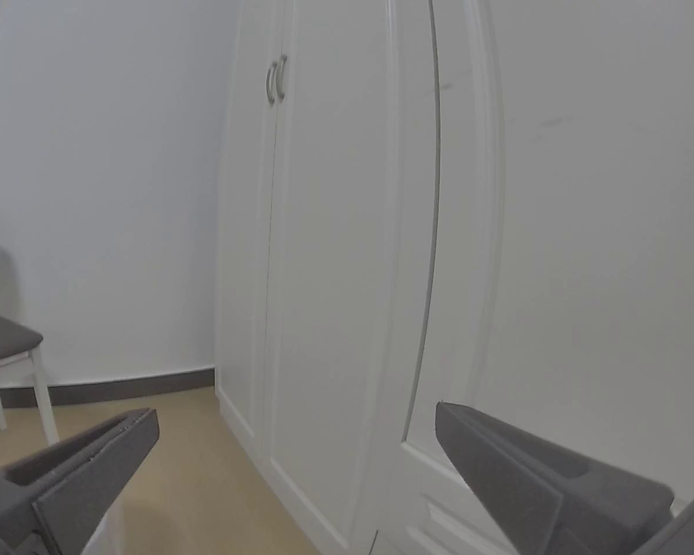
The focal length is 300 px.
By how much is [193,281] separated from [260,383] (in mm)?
603

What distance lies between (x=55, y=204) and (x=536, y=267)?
1.245m

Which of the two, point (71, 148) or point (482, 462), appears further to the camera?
point (71, 148)

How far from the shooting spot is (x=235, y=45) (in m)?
0.819

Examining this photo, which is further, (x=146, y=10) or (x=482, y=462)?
(x=146, y=10)

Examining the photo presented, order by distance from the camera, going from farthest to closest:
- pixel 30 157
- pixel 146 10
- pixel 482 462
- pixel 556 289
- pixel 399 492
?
pixel 146 10 → pixel 30 157 → pixel 399 492 → pixel 556 289 → pixel 482 462

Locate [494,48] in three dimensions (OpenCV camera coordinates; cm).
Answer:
(16.3, -23.1, 25.4)

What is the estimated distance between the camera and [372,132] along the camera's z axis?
0.397 m

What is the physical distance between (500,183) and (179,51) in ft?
4.150

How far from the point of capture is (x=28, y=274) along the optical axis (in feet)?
2.205

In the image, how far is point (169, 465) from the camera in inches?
28.31

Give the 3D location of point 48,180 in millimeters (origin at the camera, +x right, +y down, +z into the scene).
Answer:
(-982, -321, 673)

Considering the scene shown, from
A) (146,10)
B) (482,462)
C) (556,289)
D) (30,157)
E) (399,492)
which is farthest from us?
(146,10)

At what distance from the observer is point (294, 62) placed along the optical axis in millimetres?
543

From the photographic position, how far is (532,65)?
0.231 meters

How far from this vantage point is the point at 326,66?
0.465 metres

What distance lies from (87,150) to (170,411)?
3.329ft

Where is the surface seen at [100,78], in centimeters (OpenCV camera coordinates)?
(-84.6, -71.0, 71.3)

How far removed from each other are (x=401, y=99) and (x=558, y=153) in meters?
0.206

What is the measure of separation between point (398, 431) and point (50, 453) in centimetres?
40.0

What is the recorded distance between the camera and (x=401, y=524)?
36.4 cm

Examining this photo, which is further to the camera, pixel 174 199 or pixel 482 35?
pixel 174 199

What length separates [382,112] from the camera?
1.250ft
